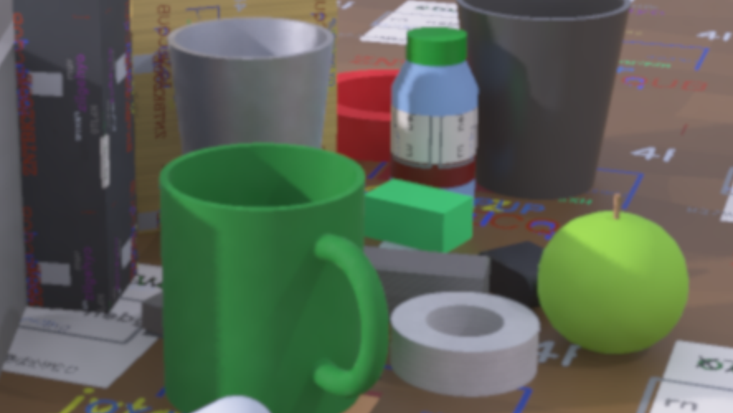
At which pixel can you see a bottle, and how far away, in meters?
[435, 113], 0.857 meters

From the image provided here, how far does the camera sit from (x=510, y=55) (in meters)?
0.870

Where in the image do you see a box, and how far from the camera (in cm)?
(73, 75), 72.0 cm

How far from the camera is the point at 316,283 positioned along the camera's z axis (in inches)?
25.34

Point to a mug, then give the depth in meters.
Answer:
(269,283), 0.637 meters

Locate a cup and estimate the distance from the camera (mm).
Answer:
[542, 81], 872 mm

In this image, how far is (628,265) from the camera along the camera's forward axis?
699mm

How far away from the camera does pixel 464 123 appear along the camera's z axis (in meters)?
0.865

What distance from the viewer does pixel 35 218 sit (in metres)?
0.745

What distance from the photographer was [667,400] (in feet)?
2.264

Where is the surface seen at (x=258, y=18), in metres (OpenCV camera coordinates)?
(-0.051, -0.088, 0.817)

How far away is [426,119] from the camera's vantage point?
2.818 feet

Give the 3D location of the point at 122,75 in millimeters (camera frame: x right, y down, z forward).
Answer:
(-106, -57, 751)

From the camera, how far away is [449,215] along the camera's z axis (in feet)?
2.713
